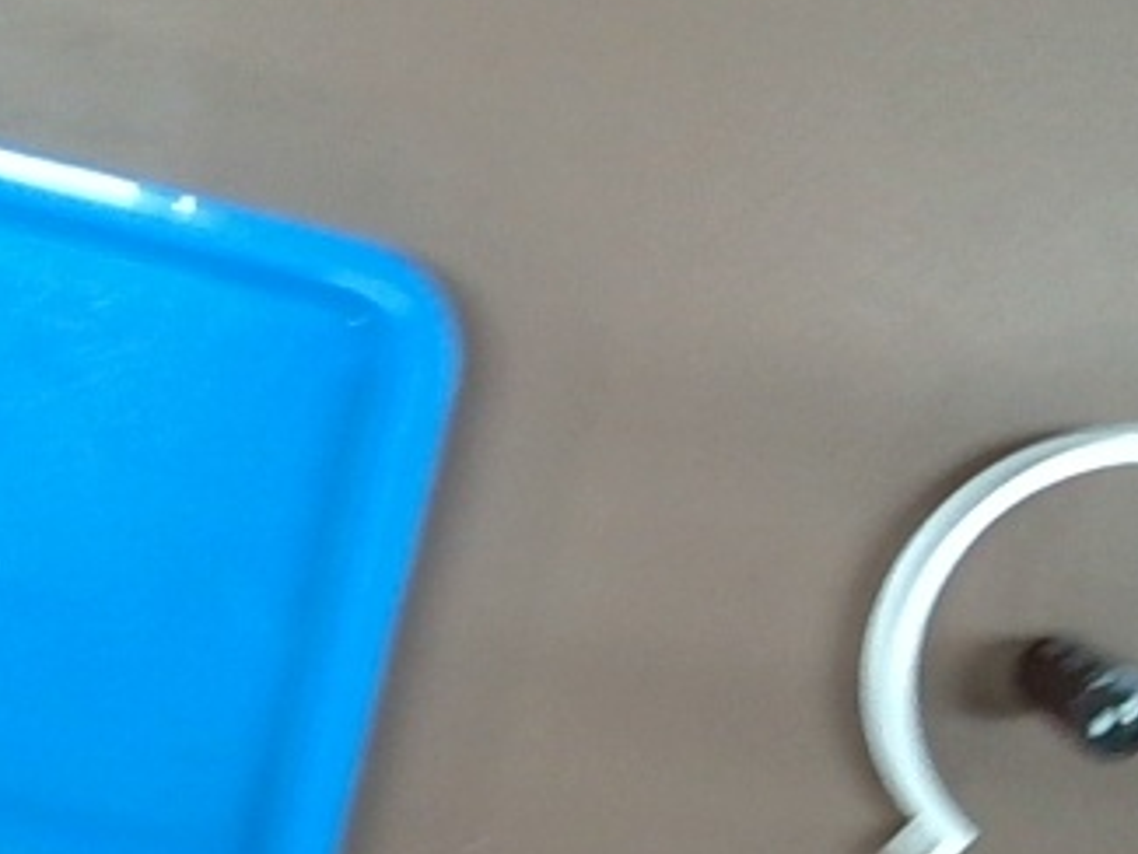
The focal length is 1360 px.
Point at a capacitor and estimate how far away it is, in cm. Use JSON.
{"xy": [1094, 694], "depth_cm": 43.0}
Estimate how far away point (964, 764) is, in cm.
48.1
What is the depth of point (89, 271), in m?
0.439
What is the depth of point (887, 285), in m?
0.442
